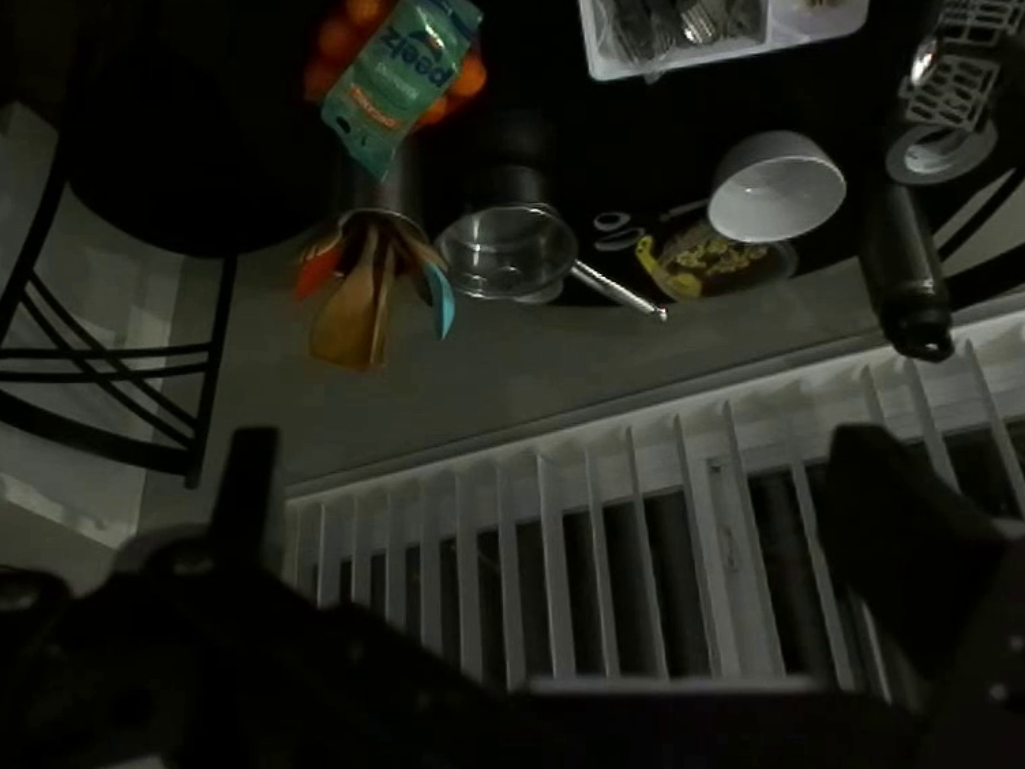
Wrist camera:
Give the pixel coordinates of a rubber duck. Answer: not in frame
Point to a bowl, then give the depth in m. Answer: (776,186), 1.3 m
Where in the image do you see the cutlery tray, and how far from the camera (in m)? Answer: (770,12), 1.1 m
At which pixel can you see an orange bag, and how far away, in m? Answer: (395,74), 1.2 m
please estimate depth for the pan
Use m. No need to be exact. Answer: 1.5
